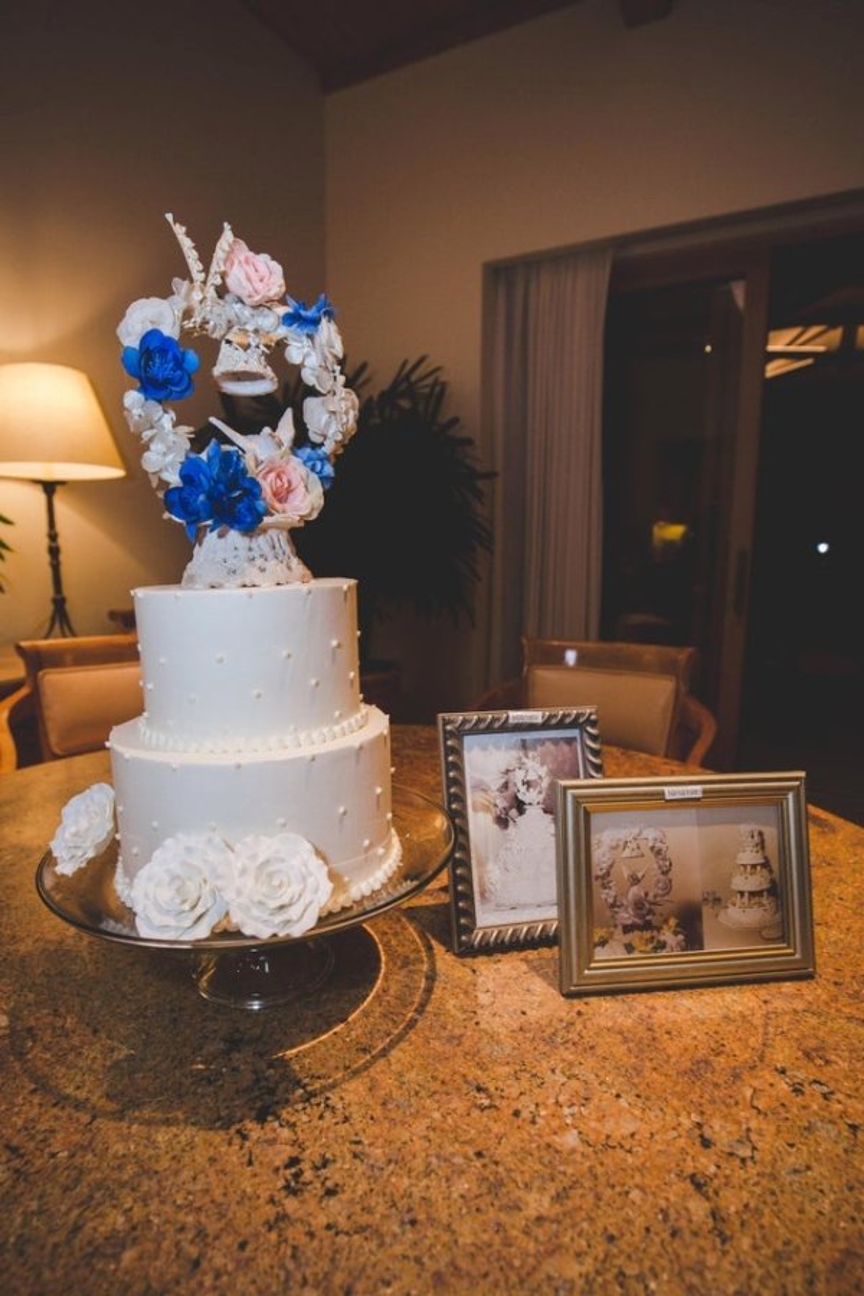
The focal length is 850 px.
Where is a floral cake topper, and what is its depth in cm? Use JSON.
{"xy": [241, 369], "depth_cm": 66.3}
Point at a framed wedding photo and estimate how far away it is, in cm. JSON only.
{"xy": [683, 883], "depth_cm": 63.0}
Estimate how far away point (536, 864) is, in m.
0.687
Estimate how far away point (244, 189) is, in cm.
233.8
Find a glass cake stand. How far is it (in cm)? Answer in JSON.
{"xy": [249, 954], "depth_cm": 66.6}
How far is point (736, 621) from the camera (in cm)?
223.2
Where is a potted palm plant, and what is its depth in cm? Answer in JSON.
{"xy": [395, 506], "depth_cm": 210.4}
